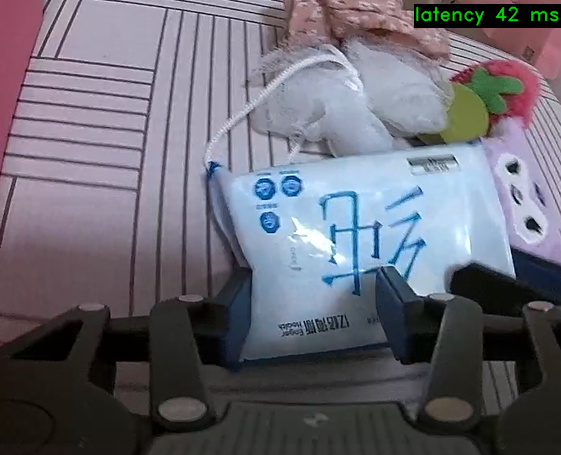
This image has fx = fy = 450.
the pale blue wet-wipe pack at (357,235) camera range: 16.6 cm.
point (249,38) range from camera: 25.8 cm.
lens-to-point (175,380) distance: 7.3 cm.
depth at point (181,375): 7.4 cm.
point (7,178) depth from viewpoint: 16.9 cm.
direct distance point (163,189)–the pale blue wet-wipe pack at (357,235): 8.4 cm.
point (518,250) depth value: 18.2 cm.
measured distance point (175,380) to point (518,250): 16.4 cm.
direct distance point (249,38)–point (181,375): 23.1 cm.
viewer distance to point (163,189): 19.1 cm.
